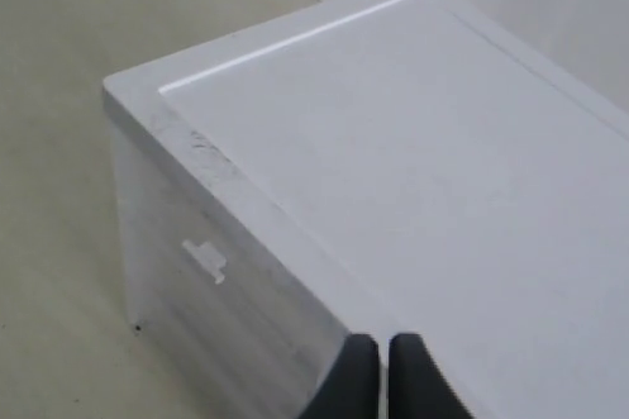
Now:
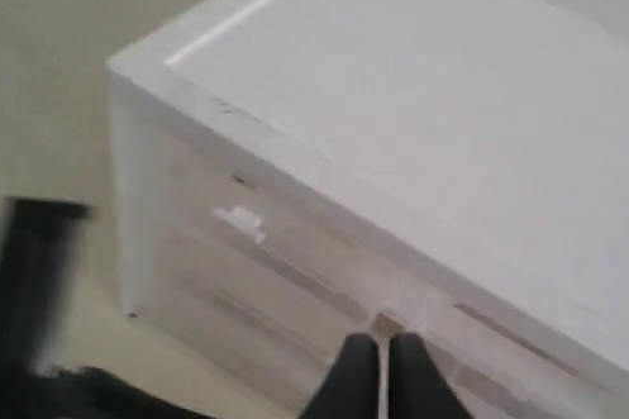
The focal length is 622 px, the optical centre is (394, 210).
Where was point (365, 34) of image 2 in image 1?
[429, 79]
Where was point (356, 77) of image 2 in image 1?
[419, 120]
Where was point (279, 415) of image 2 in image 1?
out of view
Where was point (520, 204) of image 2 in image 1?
[575, 255]
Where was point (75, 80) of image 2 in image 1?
hidden
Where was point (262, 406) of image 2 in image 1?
out of view
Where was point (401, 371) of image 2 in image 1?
on the gripper
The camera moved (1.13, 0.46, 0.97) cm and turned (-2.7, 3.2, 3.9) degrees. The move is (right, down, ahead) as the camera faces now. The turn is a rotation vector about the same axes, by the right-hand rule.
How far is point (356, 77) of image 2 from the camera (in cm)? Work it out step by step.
In image 1: (419, 120)
Lens distortion: small
Corrected for the turn = (419, 120) rotated by (2.7, -3.2, -3.9) degrees = (377, 90)
Disparity in x = 377 − 356 = 21 px
Pixels from centre = 377 − 394 = -17 px
Depth = (focal length × move right − pixels from centre × move ahead) / disparity = (622 × 1.13 − (-17) × 0.97) / 21 = (702.86 − (-16.49)) / 21 = 719.35 / 21 = 34.3 cm
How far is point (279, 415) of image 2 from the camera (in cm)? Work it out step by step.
In image 1: out of view, so can't triangulate
Estimated depth ≈ 42.5 cm
